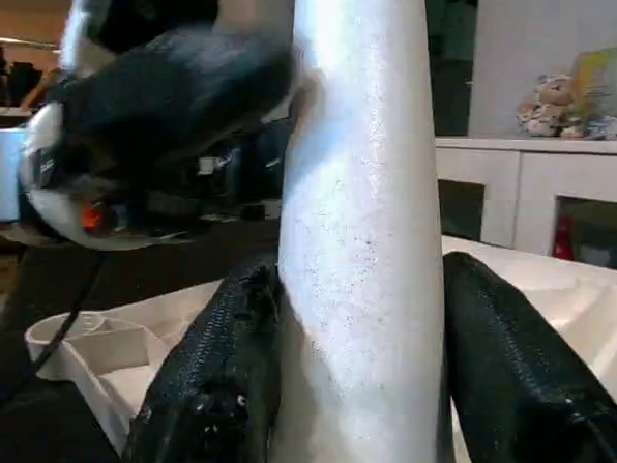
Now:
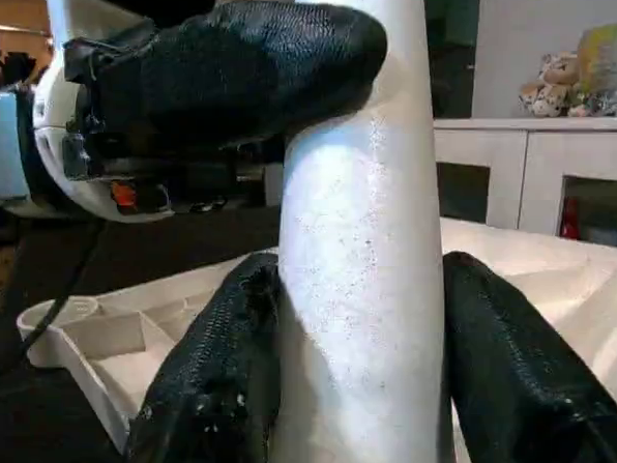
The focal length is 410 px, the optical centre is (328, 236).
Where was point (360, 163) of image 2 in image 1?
moved
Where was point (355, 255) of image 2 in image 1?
moved
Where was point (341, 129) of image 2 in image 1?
moved
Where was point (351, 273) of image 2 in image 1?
moved
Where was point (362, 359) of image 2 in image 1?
moved
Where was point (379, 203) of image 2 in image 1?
moved
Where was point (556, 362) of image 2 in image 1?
on the gripper
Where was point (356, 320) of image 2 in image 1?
moved
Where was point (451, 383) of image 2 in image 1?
on the gripper
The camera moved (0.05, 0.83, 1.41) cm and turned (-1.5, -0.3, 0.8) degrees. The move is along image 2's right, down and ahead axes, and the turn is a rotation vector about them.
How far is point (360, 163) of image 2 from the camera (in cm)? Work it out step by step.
Match in image 1: it moved, so can't triangulate
Depth by eye ≈ 9.2 cm
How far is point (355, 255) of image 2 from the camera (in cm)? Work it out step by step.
Match in image 1: it moved, so can't triangulate
Depth by eye ≈ 8.7 cm
